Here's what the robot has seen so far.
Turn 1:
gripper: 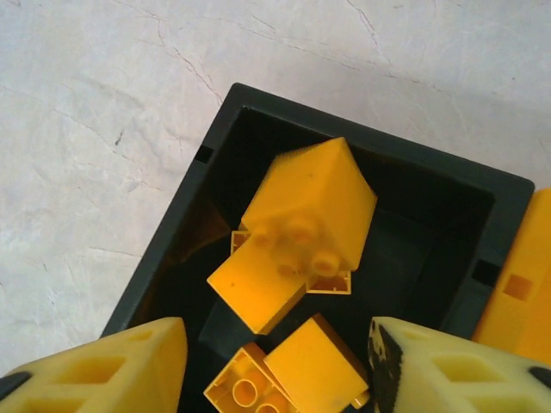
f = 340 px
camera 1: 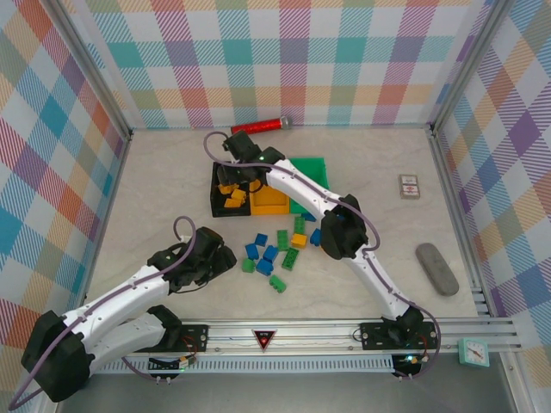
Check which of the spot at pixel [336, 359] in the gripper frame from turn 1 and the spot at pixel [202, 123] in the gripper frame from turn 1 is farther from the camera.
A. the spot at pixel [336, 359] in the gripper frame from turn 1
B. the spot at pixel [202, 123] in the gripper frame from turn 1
B
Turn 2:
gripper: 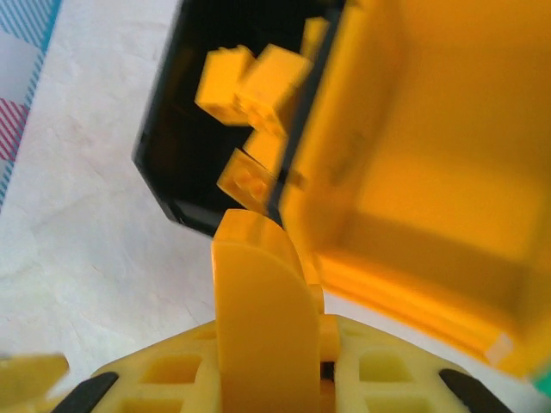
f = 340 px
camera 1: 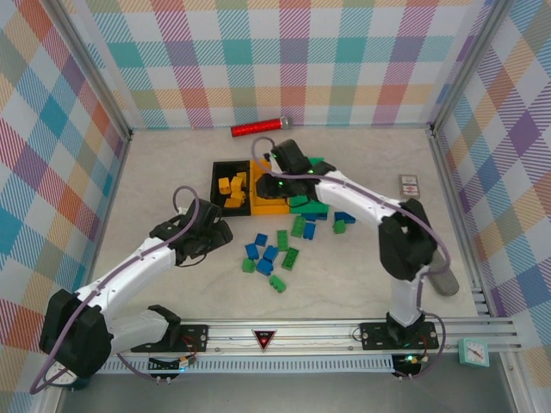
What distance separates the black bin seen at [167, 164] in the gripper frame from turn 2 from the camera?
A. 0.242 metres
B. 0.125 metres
A
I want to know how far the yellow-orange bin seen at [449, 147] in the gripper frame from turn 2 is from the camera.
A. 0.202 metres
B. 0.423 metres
A
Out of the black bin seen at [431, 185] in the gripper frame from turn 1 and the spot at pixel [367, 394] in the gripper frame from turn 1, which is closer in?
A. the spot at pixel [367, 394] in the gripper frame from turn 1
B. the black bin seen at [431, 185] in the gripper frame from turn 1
B
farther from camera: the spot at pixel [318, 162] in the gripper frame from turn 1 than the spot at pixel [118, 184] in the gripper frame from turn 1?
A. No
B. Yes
A
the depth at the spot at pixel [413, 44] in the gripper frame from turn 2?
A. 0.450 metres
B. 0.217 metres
B
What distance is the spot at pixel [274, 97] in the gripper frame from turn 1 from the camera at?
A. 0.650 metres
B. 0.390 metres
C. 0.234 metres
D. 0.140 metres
D
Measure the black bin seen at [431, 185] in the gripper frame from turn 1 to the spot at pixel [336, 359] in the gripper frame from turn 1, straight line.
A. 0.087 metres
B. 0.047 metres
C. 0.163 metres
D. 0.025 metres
A
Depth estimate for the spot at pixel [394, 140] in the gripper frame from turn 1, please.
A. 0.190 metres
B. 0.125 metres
B
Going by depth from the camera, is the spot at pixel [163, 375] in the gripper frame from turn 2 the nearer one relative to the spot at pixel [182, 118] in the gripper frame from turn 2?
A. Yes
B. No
A
